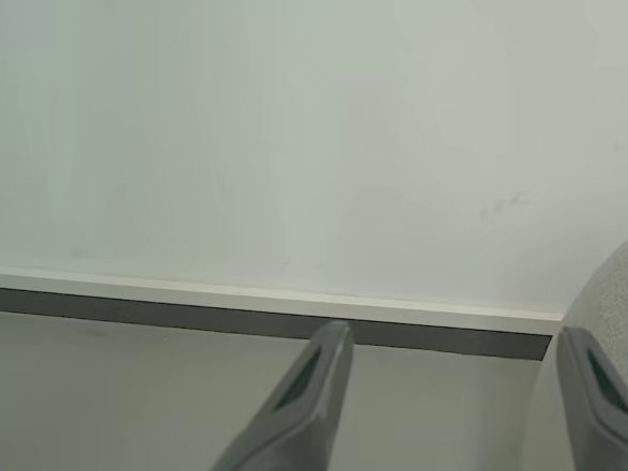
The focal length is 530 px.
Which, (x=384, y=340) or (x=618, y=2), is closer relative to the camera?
(x=618, y=2)

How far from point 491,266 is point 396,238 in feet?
0.363

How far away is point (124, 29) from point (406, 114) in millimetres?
260

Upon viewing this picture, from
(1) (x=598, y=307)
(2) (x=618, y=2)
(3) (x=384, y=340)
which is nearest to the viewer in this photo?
(1) (x=598, y=307)

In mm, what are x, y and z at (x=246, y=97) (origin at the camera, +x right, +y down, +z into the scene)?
(-59, -128, 550)

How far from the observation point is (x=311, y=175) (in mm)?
571

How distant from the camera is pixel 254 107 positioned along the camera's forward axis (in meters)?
0.553

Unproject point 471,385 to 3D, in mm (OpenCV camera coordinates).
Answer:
(176, 172, 574)

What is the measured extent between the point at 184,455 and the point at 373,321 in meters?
0.246

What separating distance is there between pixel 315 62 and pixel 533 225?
0.263 m

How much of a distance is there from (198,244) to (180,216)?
0.119ft

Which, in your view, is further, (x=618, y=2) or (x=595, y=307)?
(x=618, y=2)

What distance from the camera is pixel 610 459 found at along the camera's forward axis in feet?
0.227

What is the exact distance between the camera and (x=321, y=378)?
0.094 meters

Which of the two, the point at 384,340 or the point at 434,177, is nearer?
the point at 434,177

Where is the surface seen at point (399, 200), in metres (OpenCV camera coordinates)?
(0.088, -0.037, 0.556)

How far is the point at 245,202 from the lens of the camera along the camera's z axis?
0.611 metres

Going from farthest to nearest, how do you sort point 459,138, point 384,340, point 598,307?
1. point 384,340
2. point 459,138
3. point 598,307

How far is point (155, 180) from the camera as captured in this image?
62.7cm

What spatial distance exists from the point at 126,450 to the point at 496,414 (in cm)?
37.5

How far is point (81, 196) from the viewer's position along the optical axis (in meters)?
0.665

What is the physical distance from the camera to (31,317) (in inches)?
29.32

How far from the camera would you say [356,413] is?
0.559 meters
